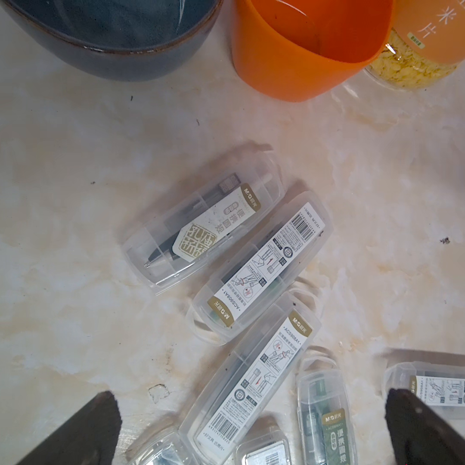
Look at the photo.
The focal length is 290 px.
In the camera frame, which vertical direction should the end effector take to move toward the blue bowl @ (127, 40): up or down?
up
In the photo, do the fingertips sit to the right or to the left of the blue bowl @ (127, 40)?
right
